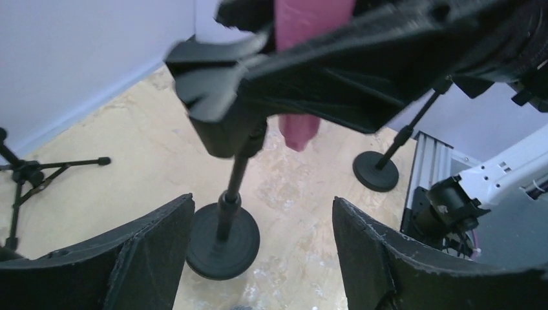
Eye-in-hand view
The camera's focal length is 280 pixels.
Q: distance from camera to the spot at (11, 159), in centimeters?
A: Around 41.6 cm.
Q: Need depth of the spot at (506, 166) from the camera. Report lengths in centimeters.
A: Around 42.2 cm.
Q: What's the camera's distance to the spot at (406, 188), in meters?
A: Depth: 0.641 m.
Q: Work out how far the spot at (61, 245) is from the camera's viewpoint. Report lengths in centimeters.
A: I'd estimate 43.3 cm.
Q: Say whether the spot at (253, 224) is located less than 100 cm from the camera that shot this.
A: Yes.
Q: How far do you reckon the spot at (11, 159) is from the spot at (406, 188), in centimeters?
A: Straight line: 73.9 cm.
